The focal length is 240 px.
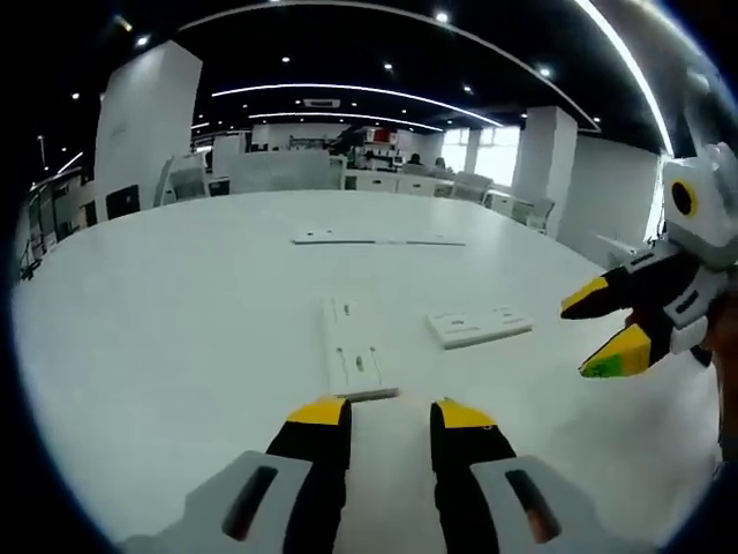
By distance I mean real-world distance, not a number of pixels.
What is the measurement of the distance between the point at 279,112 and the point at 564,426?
6596 mm

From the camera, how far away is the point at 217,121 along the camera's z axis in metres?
3.824

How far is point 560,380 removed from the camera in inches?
5.82

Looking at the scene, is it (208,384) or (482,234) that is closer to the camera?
(208,384)

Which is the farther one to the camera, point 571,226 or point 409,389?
point 571,226

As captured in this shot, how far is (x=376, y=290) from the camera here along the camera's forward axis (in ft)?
0.802

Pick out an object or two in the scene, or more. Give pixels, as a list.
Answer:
- white table (173, 335)

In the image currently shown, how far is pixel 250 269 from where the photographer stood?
0.254 meters

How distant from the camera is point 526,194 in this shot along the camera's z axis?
340.7 centimetres

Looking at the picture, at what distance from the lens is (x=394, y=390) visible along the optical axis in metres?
0.140

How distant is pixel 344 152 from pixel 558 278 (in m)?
5.399

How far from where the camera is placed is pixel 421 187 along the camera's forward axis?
2338 mm

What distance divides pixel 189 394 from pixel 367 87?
523.1cm

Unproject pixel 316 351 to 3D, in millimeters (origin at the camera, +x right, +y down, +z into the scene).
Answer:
(-48, 46, 161)

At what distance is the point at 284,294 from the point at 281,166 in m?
0.985

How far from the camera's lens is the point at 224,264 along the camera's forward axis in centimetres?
25.7

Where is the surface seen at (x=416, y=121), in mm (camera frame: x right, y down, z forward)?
(843, -4307, 5387)

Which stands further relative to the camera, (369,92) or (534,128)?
(369,92)
